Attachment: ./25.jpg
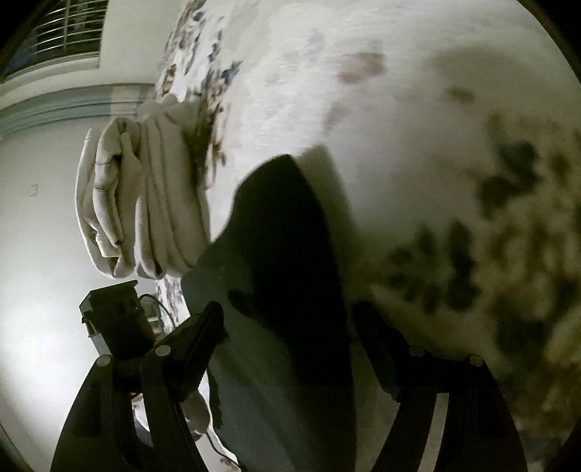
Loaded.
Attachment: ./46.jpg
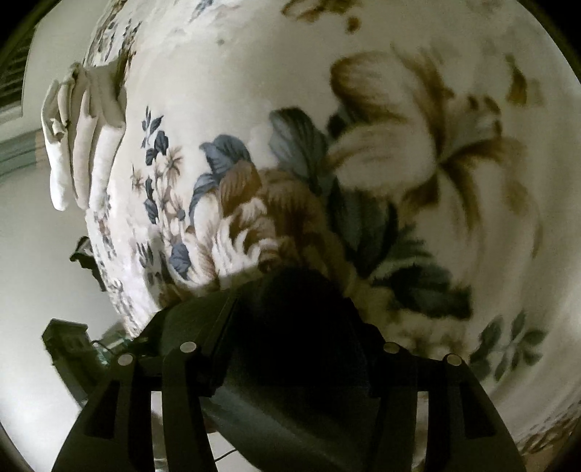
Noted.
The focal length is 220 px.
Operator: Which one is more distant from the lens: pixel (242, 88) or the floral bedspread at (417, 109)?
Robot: Pixel (242, 88)
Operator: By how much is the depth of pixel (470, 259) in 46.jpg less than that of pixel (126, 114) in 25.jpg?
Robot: 1.17 meters
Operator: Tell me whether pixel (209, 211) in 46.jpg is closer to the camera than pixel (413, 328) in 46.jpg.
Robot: No
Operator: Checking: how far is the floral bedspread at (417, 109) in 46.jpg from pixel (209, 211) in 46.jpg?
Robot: 0.17 meters
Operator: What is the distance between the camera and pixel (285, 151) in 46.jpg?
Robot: 0.13 meters
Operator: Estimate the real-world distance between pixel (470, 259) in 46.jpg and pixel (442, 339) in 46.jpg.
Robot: 0.05 meters
